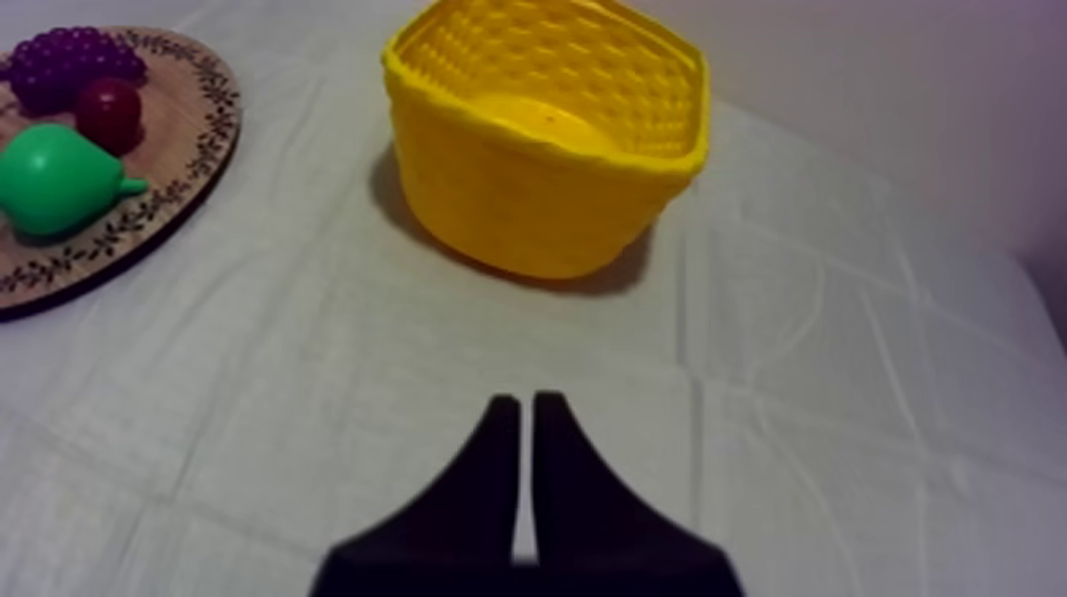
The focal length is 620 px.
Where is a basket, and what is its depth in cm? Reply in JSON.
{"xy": [550, 94], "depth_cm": 47.1}
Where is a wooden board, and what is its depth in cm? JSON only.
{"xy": [191, 99], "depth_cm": 36.0}
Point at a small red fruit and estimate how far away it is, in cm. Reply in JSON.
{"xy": [108, 100], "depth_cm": 29.6}
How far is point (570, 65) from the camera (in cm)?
45.4
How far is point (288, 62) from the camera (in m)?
0.431
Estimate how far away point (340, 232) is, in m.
0.340
